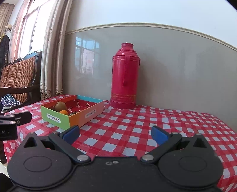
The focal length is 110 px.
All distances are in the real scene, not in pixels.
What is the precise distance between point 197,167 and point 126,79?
1.689 ft

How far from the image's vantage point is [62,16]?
2.164ft

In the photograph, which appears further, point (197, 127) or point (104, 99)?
point (104, 99)

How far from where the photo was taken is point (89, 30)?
714mm

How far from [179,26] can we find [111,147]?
2.583 ft

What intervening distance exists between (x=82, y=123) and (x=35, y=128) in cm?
17.4

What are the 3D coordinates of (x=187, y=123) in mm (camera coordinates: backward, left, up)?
(-435, -342, -109)

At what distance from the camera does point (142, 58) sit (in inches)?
25.46

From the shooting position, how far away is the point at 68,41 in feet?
2.58

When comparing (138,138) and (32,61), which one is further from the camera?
(32,61)

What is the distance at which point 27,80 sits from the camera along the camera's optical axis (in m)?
0.78

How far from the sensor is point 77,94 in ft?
2.76

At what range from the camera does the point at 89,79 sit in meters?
0.79

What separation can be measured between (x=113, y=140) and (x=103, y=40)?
672mm

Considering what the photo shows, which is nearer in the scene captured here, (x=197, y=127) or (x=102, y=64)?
(x=197, y=127)

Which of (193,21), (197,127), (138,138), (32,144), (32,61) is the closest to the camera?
(32,144)

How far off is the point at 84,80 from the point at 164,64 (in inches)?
22.46

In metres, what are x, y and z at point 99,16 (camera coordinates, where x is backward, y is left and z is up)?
(-0.677, 0.130, 0.656)

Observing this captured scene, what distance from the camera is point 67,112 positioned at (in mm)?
398

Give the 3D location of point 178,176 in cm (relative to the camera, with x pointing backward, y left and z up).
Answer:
(-3.7, -3.0, -3.7)

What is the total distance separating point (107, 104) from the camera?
651mm

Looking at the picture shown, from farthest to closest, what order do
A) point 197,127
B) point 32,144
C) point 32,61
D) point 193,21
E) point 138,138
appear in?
1. point 32,61
2. point 193,21
3. point 197,127
4. point 138,138
5. point 32,144

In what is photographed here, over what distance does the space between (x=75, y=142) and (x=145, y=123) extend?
0.28 m
